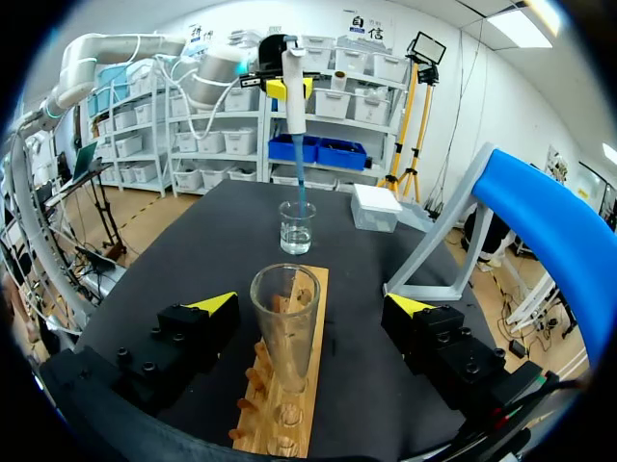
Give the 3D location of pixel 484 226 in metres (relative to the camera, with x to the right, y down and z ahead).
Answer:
(0.248, 0.002, 0.216)

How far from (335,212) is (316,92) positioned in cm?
128.3

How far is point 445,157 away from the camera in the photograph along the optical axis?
197.4 centimetres

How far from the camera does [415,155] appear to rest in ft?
5.318

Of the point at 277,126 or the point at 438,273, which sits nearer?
the point at 438,273

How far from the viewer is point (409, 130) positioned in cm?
188.3

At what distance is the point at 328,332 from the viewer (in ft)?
0.810

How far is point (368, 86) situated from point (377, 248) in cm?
187.1

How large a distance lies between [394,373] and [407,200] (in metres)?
0.502

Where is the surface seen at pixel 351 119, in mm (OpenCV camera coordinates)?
(326, -887, 1531)

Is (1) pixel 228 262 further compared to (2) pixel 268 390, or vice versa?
(1) pixel 228 262

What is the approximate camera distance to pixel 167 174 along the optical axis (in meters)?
2.141

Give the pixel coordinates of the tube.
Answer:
(284,322)

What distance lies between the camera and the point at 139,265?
286 mm

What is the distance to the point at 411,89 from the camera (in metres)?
1.183

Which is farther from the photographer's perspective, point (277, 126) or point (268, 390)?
point (277, 126)

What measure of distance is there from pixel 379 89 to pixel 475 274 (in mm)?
1861

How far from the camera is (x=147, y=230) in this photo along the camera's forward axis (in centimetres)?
150.0
